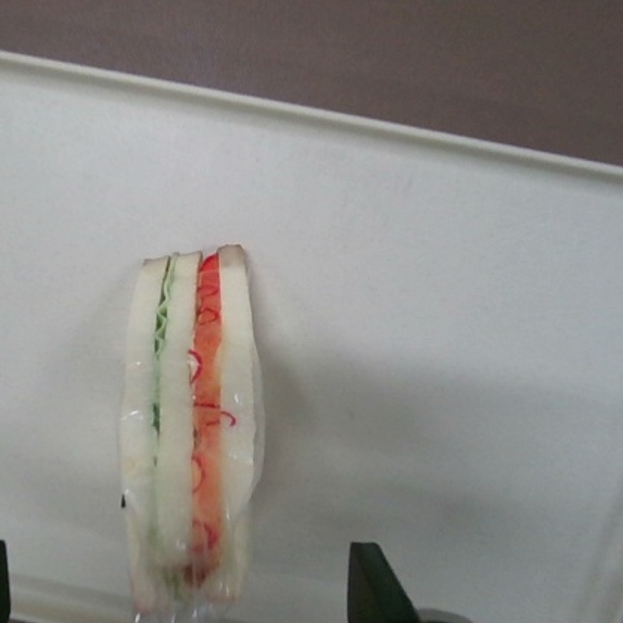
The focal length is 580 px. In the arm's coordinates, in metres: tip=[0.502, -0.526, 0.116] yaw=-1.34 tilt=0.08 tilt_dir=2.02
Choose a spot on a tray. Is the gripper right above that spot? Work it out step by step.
Tray: pixel (479, 336)
Going straight down, the gripper lands at: (194, 512)
Error right in the image ≈ 0.119 m
Error up in the image ≈ 0.046 m
Image right, in the arm's axes = (cos(yaw), sin(yaw)) = (cos(-1.34), sin(-1.34)) = (0.229, -0.973)
Image up, in the arm's axes = (-sin(yaw), cos(yaw)) = (0.973, 0.229)
Move = error right × image right + error up × image up = 0.119 × (0.229, -0.973) + 0.046 × (0.973, 0.229) = (0.072, -0.105) m
Target = tip + move = (0.502, -0.526) + (0.072, -0.105) = (0.574, -0.631) m
Length of the move = √(0.072² + (-0.105)²) = 0.127 m
Lined up (within 0.02 m)? 0.127 ≥ 0.02, so no
